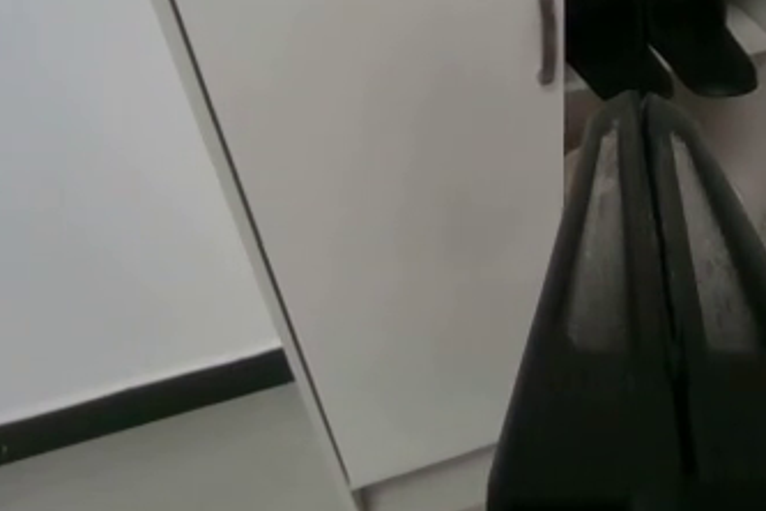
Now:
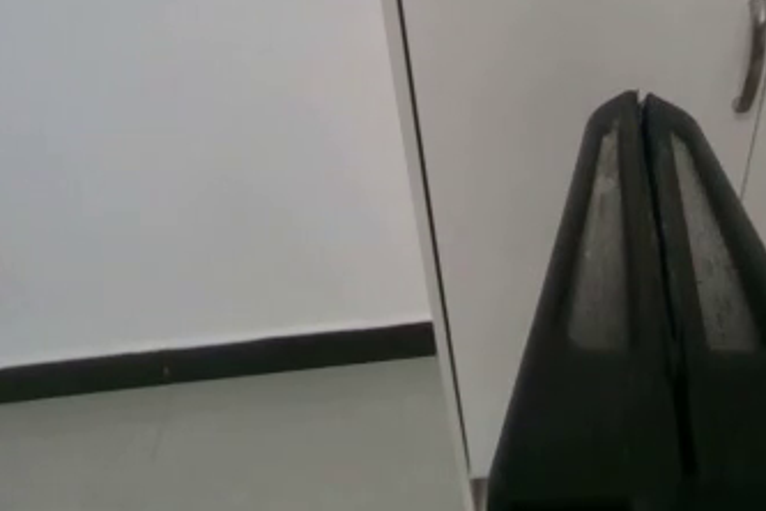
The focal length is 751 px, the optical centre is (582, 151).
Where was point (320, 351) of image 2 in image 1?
[179, 394]
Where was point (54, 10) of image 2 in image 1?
out of view
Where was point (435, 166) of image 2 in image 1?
[247, 177]
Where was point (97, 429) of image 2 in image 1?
out of view
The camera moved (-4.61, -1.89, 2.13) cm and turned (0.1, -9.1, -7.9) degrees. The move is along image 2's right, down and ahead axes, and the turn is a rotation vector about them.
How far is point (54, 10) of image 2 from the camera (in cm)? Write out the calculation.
Same point in image 1: out of view, so can't triangulate
Estimated depth ≈ 69.1 cm
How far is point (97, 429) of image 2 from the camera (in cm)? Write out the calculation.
Same point in image 1: out of view, so can't triangulate
Estimated depth ≈ 96.9 cm
